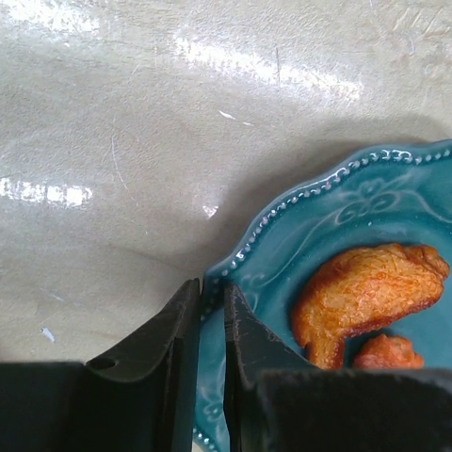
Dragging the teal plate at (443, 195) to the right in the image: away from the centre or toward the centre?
Away from the centre.
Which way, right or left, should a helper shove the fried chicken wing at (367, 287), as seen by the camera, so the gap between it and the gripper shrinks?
Left.
